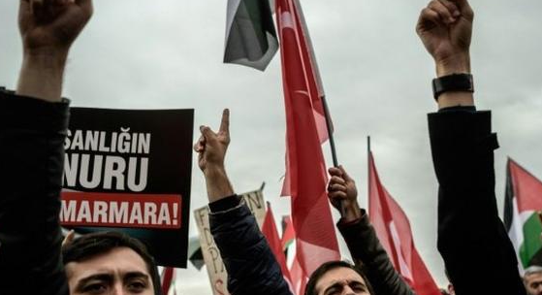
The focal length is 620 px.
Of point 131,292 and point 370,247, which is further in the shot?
point 370,247

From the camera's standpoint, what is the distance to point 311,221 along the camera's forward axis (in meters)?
4.00

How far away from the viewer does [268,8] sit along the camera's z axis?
16.7 ft

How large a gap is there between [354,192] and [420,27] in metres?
1.99

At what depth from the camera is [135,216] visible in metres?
3.95

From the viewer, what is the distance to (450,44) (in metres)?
1.89

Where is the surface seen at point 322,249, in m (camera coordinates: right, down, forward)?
(0.33, 0.65, 3.92)

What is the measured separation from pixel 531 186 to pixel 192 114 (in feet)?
24.3

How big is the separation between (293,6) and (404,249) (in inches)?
130

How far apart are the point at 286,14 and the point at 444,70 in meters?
3.04

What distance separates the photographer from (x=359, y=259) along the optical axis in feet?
12.0

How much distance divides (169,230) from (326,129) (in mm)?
1369

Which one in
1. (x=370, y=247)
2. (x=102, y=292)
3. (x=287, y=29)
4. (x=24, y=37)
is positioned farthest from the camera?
(x=287, y=29)

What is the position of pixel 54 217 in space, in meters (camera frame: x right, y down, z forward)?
(-0.60, 0.20, 1.76)

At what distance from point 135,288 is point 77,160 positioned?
5.68 feet

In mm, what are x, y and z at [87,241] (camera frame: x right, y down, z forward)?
(-757, 389, 2620)

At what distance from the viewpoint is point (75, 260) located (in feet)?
8.33

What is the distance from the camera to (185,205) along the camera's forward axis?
397 centimetres

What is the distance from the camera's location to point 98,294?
7.93 feet

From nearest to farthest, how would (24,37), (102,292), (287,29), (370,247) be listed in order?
(24,37) < (102,292) < (370,247) < (287,29)

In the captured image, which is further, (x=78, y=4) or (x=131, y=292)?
(x=131, y=292)

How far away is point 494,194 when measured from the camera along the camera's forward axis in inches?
67.9

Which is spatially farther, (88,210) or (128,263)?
(88,210)
